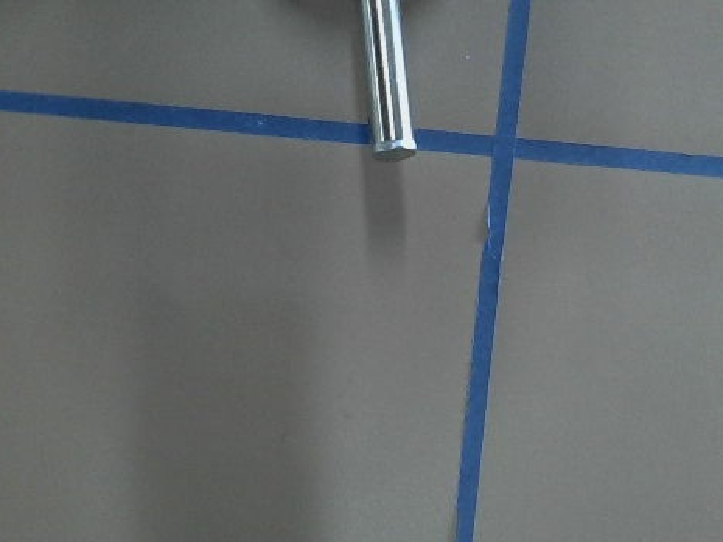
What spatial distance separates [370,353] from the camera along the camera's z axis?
1.157ft

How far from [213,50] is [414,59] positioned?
97 mm

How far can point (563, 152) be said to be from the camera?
348mm

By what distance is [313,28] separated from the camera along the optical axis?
354 mm

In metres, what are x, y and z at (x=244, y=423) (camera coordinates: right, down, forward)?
(-0.058, 0.076, 0.356)

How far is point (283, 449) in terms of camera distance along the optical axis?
1.165 ft

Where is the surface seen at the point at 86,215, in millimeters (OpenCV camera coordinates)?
(-135, -27, 360)

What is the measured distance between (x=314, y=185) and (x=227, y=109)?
0.06m

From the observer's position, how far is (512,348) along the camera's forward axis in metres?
0.35

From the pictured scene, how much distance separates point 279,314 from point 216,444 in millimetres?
73

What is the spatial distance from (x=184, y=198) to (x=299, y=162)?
0.194 feet

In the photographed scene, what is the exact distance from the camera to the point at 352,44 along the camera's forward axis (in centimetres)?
35.3

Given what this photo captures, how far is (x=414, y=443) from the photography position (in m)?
0.35

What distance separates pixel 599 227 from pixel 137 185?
0.742ft

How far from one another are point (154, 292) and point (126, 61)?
0.11 meters

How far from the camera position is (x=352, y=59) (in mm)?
353

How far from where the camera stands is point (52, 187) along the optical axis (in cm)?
36.0

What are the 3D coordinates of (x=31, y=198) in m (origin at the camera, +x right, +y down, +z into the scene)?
(-0.162, -0.036, 0.361)
